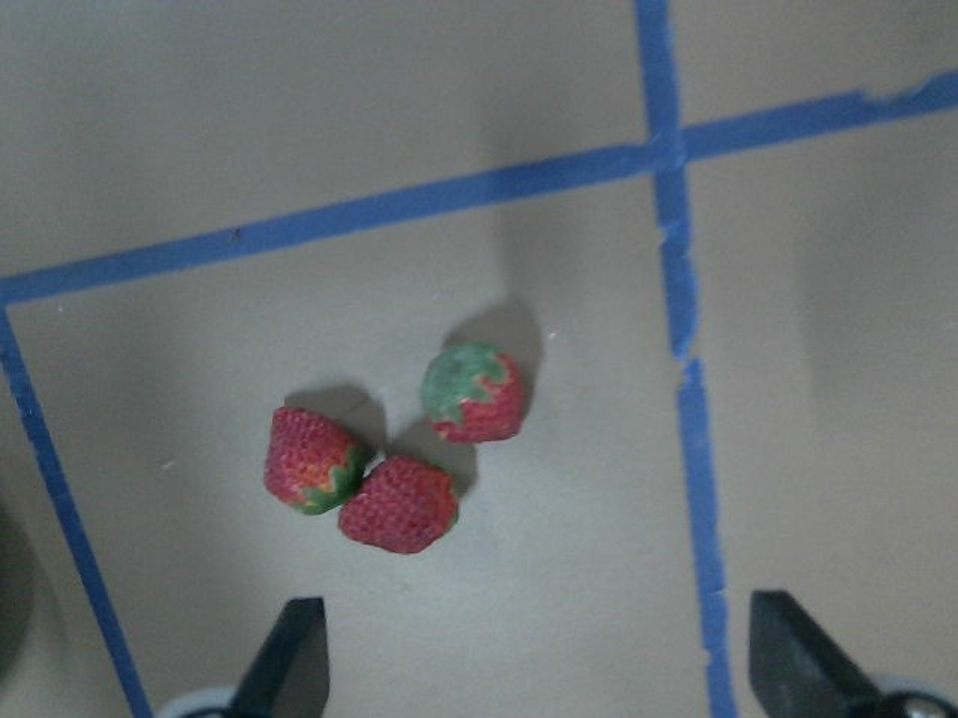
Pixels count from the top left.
Lateral shift needed to align the end effector with the strawberry seen at column 404, row 507?
A) left 3.7 cm
B) right 3.7 cm
A

Please report the distance between the lens and the strawberry seen at column 404, row 507.
A) 12.1 cm
B) 39.1 cm
C) 70.2 cm
D) 21.7 cm
D

